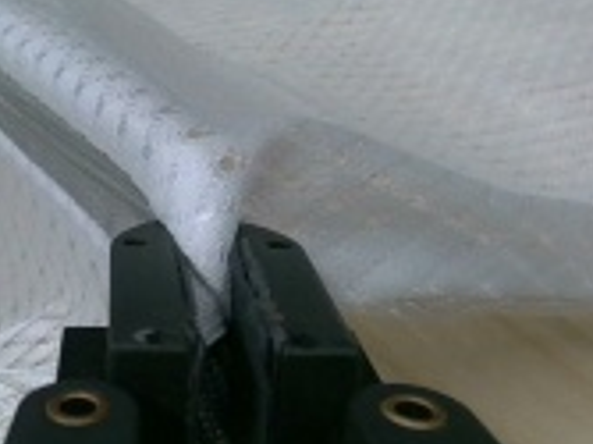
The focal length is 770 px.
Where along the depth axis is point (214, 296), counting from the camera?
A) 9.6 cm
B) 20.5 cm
A
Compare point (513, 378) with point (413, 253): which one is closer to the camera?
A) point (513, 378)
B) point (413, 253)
B
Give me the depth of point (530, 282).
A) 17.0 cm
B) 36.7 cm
A
